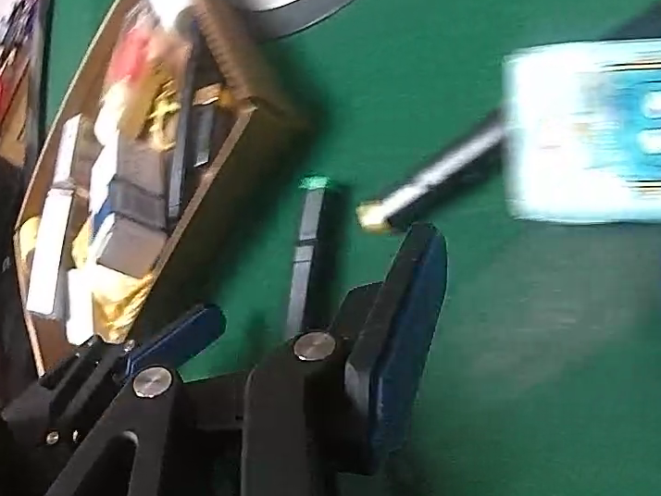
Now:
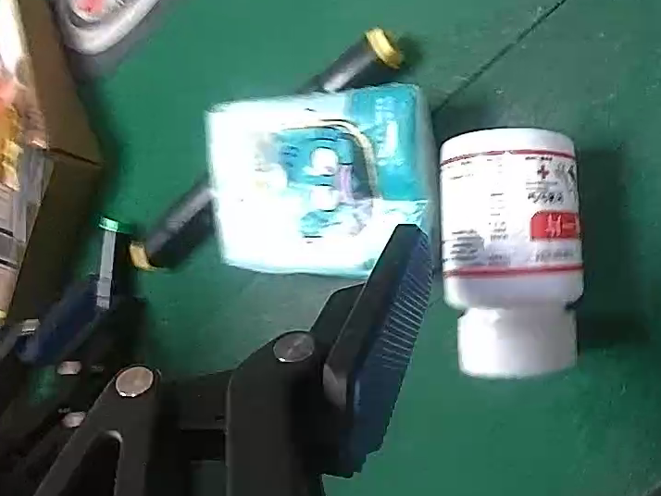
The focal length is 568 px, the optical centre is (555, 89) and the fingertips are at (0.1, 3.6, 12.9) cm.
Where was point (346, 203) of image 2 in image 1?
out of view
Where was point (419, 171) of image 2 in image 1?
out of view
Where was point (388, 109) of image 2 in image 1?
out of view
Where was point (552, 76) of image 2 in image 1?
out of view
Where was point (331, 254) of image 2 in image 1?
out of view
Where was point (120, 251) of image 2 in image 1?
[329, 211]
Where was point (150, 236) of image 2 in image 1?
[390, 192]
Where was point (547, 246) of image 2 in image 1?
out of view
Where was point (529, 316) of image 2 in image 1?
out of view
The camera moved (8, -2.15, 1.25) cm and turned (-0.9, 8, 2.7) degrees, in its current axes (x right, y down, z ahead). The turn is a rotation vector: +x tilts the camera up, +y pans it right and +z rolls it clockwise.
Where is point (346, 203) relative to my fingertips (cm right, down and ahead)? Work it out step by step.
In image 1: out of view, so can't triangulate
Depth by eye ≈ 16.1 cm
Right of the camera ≈ -6.3 cm
Down from the camera ≈ 3.4 cm
From the fingertips = (right, down, depth) − fingertips = (-6.3, 3.4, 16.1) − (0.1, 3.6, 12.9) = (-6.4, -0.2, 3.2) cm
Would the fingertips close on that exact spot? no
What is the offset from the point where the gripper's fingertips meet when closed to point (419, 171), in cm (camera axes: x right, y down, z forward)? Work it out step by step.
In image 1: out of view, so can't triangulate
Depth by eye ≈ 15.9 cm
Right of the camera = (x − centre x) × depth / focal length = (419 − 555) × 15.9 / 568 = -3.8 cm
Down from the camera = (y − centre y) × depth / focal length = (171 − 89) × 15.9 / 568 = 2.3 cm
From the fingertips = (right, down, depth) − fingertips = (-3.8, 2.3, 15.9) − (0.1, 3.6, 12.9) = (-3.9, -1.3, 3.0) cm
Would the fingertips close on that exact spot? no
